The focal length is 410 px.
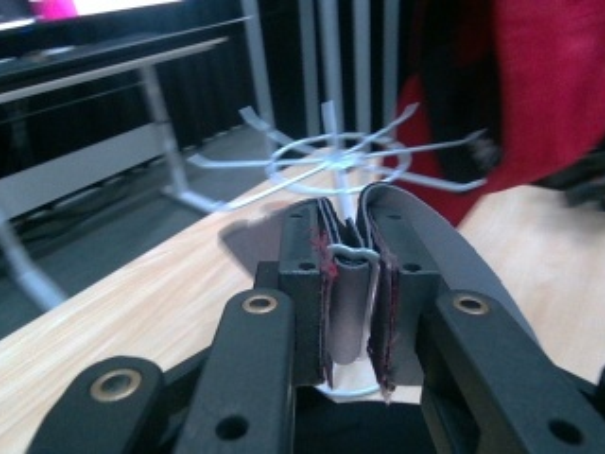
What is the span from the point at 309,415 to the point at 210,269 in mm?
255

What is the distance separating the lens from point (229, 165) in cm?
238.7

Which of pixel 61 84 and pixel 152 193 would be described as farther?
pixel 152 193

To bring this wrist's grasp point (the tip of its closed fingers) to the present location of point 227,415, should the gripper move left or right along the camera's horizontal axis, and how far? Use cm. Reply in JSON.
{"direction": "left", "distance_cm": 1.9}

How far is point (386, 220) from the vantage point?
9.9 cm

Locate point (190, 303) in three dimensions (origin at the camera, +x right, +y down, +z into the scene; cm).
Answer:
(-13.6, 9.3, 49.6)

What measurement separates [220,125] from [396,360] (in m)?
2.821

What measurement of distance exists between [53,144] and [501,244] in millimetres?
2054

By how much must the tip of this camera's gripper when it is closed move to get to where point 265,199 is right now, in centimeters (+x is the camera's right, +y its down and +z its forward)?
(-7.2, -5.4, 58.5)

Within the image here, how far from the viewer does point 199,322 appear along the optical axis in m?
0.465

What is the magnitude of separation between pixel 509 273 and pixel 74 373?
0.494m

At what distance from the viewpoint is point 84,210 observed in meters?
2.056

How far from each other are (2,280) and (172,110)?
1304mm

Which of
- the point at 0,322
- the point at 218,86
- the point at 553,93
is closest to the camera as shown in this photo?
the point at 553,93

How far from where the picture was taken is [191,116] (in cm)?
256.4

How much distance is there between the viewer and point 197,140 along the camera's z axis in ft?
8.707

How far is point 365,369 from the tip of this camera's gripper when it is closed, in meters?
0.306

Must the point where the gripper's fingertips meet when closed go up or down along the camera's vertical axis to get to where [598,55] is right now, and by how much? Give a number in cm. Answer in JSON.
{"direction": "up", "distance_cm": 9.9}

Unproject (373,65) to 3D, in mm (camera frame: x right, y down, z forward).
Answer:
(275, -628, 1592)

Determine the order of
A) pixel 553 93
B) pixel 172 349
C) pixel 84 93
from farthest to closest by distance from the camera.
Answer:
pixel 84 93, pixel 172 349, pixel 553 93

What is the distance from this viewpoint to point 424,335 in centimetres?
7.9

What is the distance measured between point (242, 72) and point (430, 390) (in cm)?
291.8

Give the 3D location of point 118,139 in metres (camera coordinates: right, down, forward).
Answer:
(-0.805, -0.383, 1.786)

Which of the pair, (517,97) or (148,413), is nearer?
(148,413)

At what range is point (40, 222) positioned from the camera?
198.4 centimetres

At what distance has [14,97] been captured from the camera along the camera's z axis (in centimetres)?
99.9

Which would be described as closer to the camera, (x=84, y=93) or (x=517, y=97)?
(x=517, y=97)
